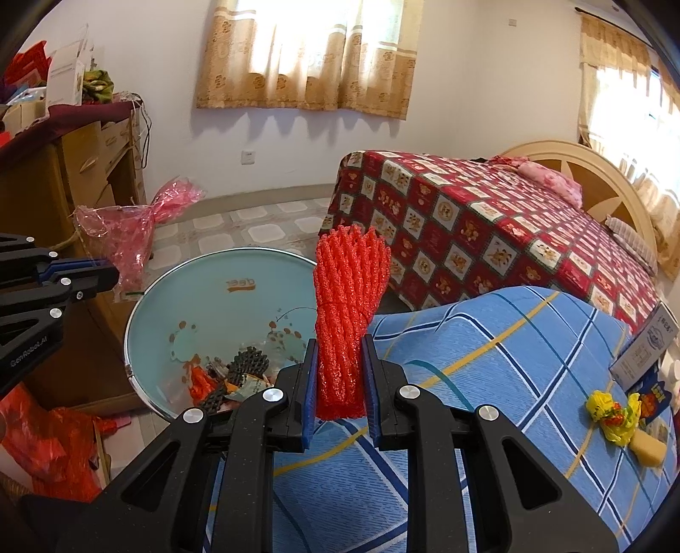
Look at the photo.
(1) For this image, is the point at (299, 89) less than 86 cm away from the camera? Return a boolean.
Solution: False
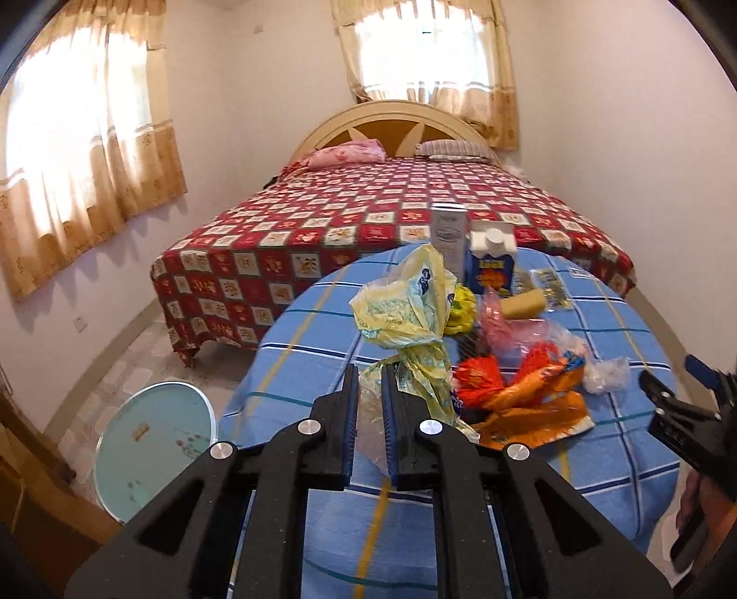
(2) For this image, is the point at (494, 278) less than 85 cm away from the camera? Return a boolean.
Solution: True
